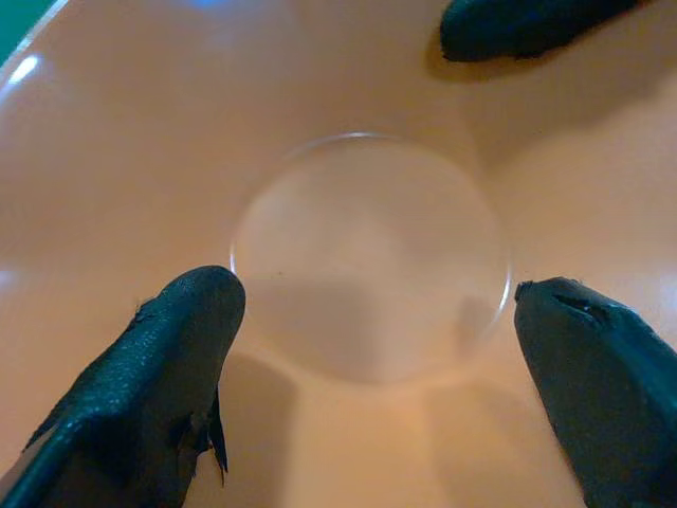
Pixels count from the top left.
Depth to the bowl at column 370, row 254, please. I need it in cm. I'd estimate 14.0 cm.
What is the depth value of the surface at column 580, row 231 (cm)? Roughly 13.1 cm.
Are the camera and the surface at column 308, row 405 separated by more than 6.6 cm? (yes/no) Yes
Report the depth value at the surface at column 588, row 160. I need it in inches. 5.2 in from the camera.
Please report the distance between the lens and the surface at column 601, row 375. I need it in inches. The surface at column 601, row 375 sits about 2.8 in away.
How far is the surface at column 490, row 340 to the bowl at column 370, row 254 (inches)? My estimate is 1.8 in.
